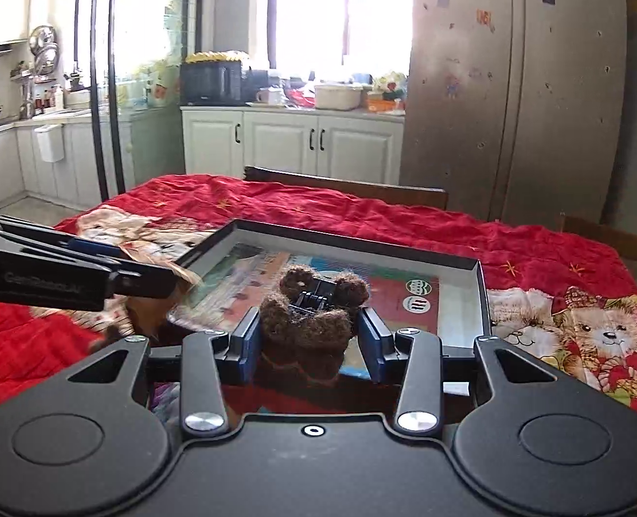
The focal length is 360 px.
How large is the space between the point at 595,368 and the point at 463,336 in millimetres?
155

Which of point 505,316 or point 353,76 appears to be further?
point 353,76

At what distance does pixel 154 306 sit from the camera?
0.665 feet

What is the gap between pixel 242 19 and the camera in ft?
6.497

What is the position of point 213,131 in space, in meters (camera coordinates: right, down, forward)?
(-0.625, -0.748, 1.997)

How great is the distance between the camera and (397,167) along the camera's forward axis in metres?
1.747

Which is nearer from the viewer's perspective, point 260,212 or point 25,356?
point 25,356

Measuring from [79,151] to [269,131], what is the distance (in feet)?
5.086

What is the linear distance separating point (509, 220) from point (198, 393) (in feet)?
4.923

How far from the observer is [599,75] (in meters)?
0.941

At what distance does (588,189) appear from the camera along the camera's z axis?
3.773ft

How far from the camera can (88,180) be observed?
227.5cm

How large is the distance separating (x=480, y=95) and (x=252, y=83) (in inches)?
52.39

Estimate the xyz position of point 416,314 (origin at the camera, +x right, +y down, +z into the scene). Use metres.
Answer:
(0.101, 0.059, 0.363)

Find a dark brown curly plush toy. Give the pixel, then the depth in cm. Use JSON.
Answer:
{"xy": [313, 321], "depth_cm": 13.0}

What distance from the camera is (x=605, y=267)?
0.433 metres

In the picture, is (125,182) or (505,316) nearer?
(505,316)

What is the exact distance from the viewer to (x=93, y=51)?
134.4cm
